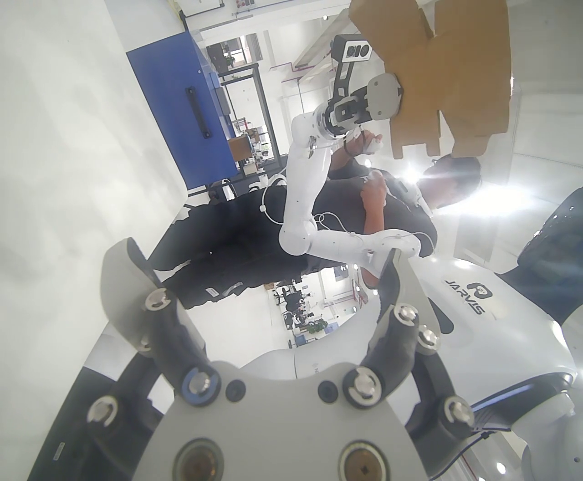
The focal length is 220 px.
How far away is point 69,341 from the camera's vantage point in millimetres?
193

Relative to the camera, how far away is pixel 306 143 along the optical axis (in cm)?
50.2

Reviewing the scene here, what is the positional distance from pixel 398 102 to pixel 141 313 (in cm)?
36.8

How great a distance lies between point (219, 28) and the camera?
14.650ft

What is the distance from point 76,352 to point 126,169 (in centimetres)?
30.1

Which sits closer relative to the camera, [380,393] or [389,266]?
[380,393]

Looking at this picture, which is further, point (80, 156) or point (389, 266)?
point (80, 156)

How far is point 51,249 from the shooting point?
203mm

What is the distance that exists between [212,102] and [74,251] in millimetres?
583

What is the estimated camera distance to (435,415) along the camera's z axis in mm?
61

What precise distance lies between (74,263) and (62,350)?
0.291 feet

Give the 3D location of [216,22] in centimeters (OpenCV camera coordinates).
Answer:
(-145.1, -470.9, 439.5)

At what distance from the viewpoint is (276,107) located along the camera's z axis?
21.984ft

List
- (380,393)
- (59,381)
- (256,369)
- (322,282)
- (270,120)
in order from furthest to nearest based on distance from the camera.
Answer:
(322,282) > (270,120) > (256,369) > (59,381) > (380,393)

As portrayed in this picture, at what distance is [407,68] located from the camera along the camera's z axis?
259 millimetres

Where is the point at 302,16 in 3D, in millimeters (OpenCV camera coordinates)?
(414, -4878, 4453)

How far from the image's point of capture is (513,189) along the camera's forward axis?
355.7 centimetres

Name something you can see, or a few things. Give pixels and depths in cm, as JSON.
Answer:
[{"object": "blue cabinet", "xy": [181, 104], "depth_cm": 60.9}, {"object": "person", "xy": [254, 237], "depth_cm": 80.7}, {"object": "carton", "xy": [437, 68], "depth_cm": 22.9}]
